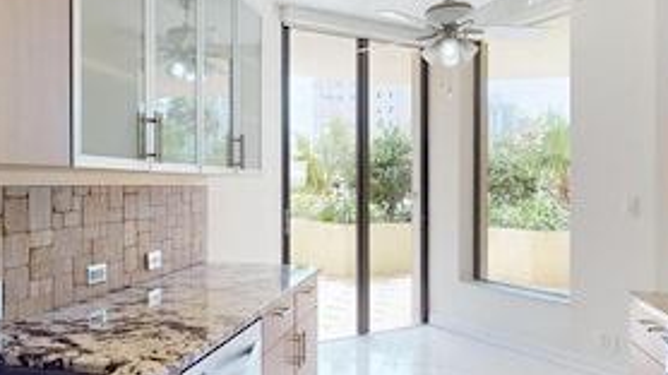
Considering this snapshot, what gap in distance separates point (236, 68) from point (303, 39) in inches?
104

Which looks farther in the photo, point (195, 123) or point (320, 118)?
point (320, 118)

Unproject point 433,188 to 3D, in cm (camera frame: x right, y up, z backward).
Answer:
(88, -4, -642)

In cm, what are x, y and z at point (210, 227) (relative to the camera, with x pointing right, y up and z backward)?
(-73, -24, -399)

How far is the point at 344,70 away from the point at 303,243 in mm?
1534

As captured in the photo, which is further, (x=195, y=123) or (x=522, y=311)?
(x=522, y=311)

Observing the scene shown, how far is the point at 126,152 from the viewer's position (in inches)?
81.5

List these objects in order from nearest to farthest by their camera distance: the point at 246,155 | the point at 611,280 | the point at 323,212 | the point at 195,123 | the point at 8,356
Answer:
the point at 8,356
the point at 195,123
the point at 246,155
the point at 611,280
the point at 323,212

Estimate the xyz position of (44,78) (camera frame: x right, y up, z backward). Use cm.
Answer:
(-68, 25, -160)

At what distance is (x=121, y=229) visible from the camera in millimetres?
2773

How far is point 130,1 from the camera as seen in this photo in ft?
7.05

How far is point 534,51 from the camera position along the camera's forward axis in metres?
5.86

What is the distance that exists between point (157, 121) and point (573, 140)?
366cm

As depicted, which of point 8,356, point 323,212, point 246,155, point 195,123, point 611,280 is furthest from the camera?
point 323,212

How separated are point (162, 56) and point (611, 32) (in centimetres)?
356

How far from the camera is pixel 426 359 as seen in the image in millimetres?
5280

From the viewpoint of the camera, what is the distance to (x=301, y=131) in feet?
18.9

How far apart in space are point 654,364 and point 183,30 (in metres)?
2.04

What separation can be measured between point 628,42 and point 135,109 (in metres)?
3.73

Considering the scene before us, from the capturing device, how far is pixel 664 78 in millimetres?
4642

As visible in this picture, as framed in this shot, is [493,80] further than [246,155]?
Yes

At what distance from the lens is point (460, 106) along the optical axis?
243 inches

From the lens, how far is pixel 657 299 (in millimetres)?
2562
